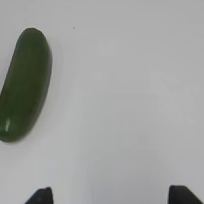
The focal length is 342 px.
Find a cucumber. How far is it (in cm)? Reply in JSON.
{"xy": [23, 82], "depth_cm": 41.3}
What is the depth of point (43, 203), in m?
0.102
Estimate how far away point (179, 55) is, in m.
0.498
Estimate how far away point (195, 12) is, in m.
0.561
